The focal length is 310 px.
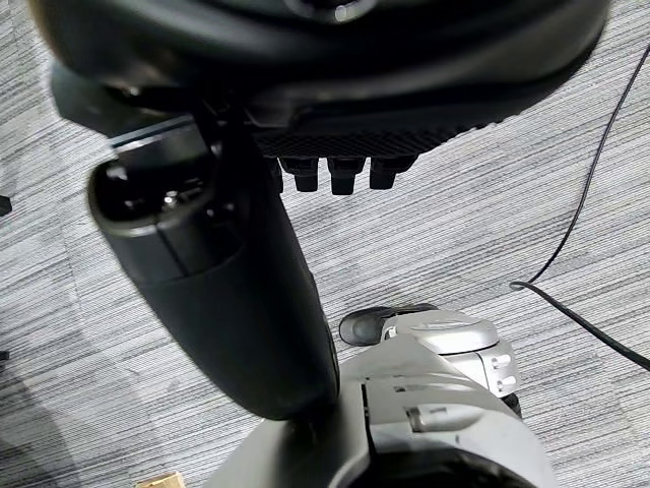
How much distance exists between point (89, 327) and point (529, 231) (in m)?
0.97

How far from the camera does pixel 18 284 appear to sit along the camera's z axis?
761 mm

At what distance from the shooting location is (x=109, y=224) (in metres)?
0.05

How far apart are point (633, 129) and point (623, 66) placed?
0.423 ft

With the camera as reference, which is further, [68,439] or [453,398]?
[68,439]

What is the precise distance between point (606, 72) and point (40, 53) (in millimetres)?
1363

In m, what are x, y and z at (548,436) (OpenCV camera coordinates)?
(0.414, 0.339, 0.563)

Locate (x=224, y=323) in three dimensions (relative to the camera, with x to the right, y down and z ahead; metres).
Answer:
(-0.020, 0.014, 0.061)

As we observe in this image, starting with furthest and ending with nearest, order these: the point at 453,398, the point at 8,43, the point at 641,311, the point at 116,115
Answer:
the point at 8,43, the point at 641,311, the point at 453,398, the point at 116,115

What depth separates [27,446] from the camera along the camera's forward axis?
2.342 ft

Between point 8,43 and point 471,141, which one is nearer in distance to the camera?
point 471,141

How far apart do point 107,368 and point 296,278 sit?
33.02 inches

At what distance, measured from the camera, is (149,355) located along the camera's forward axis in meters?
0.68

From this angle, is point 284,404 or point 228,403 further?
point 228,403

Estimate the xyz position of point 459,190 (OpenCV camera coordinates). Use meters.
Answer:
(0.266, -0.124, 0.605)

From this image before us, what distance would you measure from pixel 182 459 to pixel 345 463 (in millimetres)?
748

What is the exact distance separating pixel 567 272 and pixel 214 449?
2.549ft

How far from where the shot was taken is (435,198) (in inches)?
24.05

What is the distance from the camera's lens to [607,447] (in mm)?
546

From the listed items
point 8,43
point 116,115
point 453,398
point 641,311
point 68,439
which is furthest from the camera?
point 8,43

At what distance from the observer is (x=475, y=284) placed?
591mm

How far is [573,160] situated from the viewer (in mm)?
578

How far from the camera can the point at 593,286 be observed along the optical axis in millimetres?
555
